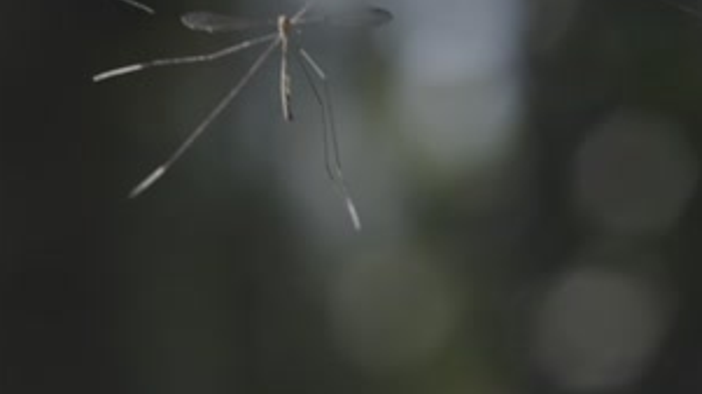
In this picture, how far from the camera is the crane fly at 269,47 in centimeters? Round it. 16
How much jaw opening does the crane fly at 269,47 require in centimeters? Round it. 4
